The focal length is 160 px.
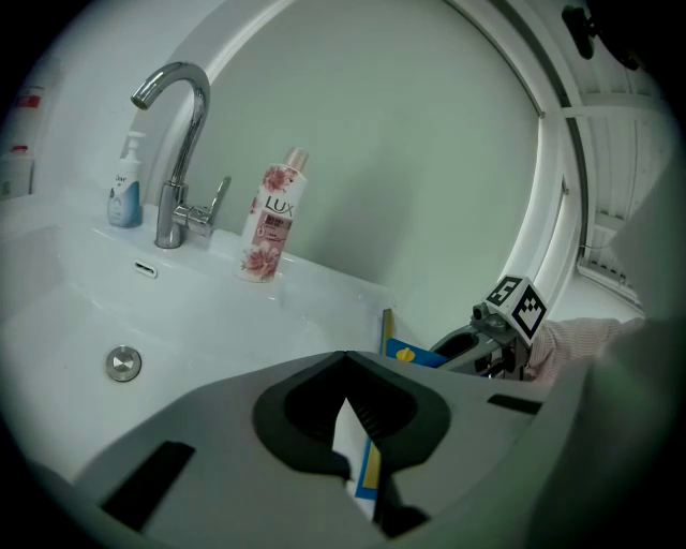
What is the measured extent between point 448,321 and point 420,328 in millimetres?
183

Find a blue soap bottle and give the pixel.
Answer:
(125,186)

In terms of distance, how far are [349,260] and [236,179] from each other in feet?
1.300

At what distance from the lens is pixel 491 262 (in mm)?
672

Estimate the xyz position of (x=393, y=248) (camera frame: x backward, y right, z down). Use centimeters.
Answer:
(-51.7, 16.7, -8.8)

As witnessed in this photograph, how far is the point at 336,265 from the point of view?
49.3 centimetres

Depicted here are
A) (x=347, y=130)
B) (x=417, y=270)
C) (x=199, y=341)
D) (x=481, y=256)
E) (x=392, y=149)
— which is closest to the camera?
(x=199, y=341)

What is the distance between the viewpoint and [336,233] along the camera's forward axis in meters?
0.459

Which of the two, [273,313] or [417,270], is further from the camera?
[417,270]

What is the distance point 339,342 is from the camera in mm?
252

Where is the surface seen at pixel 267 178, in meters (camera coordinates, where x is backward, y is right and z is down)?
(-0.191, -0.104, -0.132)

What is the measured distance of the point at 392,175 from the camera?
42.9cm

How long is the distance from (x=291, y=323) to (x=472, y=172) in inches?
31.28

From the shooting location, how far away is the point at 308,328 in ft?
0.814

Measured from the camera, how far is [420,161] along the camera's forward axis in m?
0.427

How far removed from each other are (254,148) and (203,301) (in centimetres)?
39.4

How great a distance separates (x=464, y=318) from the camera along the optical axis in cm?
77.2

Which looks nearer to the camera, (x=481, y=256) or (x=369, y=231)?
(x=369, y=231)
